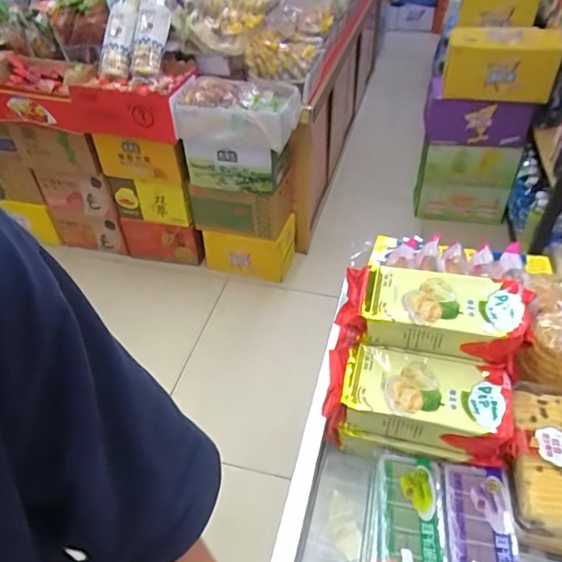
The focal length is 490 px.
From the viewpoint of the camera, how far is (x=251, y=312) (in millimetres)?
2118

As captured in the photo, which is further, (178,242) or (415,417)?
(178,242)

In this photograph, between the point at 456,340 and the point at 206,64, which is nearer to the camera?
the point at 456,340

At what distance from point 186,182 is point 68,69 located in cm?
56.2

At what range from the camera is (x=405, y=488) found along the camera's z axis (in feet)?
2.021

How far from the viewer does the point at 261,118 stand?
1531mm

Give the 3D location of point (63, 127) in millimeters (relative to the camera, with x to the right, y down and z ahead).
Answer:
(-758, -536, 1689)

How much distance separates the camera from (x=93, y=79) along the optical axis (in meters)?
1.640

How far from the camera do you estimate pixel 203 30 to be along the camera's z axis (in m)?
1.654

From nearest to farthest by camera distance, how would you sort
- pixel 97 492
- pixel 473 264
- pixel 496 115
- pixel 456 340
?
pixel 97 492
pixel 456 340
pixel 473 264
pixel 496 115

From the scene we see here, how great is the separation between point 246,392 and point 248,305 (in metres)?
0.377

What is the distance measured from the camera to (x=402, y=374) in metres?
0.669

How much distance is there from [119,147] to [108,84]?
9.41 inches

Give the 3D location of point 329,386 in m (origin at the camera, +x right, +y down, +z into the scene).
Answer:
(0.069, 0.149, 0.687)

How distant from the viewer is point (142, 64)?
1.568m

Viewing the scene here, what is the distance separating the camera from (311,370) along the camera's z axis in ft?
6.632

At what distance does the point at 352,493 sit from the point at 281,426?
140.3cm

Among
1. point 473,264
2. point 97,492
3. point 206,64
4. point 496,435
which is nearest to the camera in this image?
point 97,492

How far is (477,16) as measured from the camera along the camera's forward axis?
2.025m

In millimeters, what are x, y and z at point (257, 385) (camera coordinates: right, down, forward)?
(-103, 447, 2085)

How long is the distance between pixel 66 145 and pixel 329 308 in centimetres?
122.0

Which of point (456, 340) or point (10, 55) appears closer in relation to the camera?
point (456, 340)

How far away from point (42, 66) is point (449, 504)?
188.2 centimetres
